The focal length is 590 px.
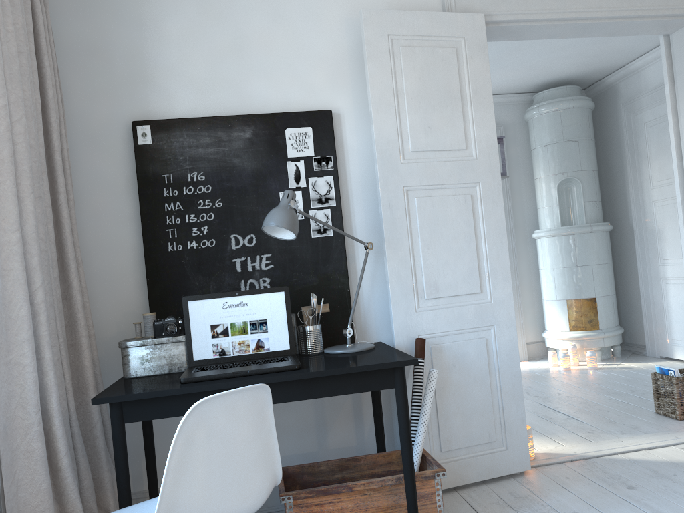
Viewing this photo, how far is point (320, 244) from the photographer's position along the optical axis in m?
2.88

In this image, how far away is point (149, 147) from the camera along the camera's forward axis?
277cm

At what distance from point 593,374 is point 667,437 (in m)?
1.95

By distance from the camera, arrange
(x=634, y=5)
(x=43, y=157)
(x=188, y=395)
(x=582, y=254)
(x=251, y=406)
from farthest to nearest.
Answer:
(x=582, y=254) > (x=634, y=5) > (x=43, y=157) > (x=188, y=395) > (x=251, y=406)

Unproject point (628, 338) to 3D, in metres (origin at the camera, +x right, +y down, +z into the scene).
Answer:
(2.99, 0.74, 6.18)

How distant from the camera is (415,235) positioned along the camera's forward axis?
286 cm

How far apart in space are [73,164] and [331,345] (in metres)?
1.48

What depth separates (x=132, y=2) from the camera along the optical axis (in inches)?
112

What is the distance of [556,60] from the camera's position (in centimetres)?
531

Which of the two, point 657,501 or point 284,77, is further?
point 284,77

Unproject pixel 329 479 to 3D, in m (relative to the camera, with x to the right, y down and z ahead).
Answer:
(-0.05, 0.94, 2.61)

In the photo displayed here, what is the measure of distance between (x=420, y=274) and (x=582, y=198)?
3.61 meters

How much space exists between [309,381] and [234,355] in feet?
1.48

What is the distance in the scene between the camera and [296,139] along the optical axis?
288 centimetres

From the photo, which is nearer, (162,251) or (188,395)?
(188,395)

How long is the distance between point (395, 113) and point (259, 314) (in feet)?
3.82

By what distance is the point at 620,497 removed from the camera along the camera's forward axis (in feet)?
8.53

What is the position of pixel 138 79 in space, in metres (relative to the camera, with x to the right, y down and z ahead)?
(-0.97, -0.90, 2.83)

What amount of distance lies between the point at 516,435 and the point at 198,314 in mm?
1688

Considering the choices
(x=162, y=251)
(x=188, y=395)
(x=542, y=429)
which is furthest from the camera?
(x=542, y=429)

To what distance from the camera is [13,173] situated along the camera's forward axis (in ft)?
6.57

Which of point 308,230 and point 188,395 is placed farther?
point 308,230

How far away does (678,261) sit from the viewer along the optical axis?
5.28 meters
